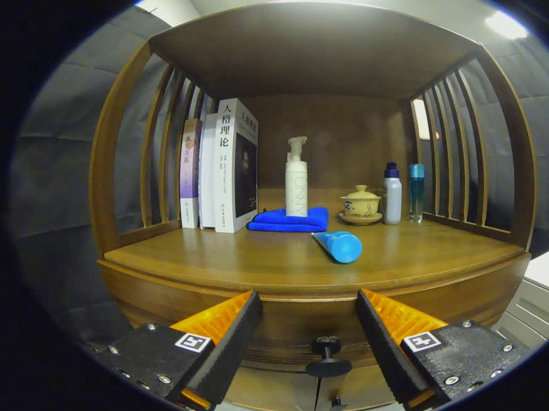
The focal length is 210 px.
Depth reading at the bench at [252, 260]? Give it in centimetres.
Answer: Looks like 21.2 cm.
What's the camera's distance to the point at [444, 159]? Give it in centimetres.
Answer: The depth is 30.7 cm.
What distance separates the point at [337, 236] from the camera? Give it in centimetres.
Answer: 20.3 cm.
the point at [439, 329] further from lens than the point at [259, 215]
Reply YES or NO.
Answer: NO
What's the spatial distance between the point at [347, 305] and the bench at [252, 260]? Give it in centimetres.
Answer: Just about 11.2 cm.
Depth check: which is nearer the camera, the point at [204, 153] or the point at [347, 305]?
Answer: The point at [347, 305] sits closer.
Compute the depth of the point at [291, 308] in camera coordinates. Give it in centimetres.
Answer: Its depth is about 14.2 cm.
